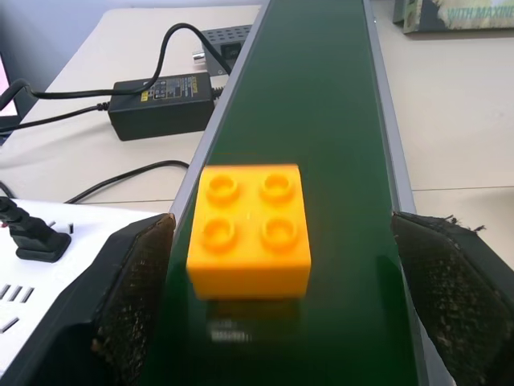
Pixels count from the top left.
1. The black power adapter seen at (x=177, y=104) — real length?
3.5 inches
